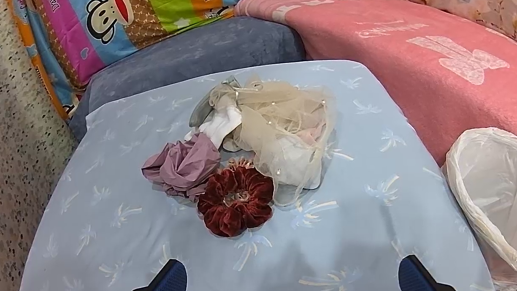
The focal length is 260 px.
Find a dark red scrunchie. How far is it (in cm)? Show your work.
Location: (236, 201)
Edges: (203, 221), (270, 178)
Apparent span = sqrt((270 - 203)**2 + (221 - 178)**2) = 80 px
Actual span ~ 8.7 cm
Depth = focal length * actual span / apparent span = 260 * 8.7 / 80 = 28.3 cm
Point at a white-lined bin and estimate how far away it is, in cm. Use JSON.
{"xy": [513, 202], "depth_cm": 35.5}
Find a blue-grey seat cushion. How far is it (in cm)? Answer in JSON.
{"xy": [203, 52], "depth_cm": 68.0}
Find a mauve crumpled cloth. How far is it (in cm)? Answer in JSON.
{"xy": [183, 167], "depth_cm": 27.4}
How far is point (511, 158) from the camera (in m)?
0.332
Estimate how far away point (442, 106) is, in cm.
43.0
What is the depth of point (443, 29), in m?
0.591
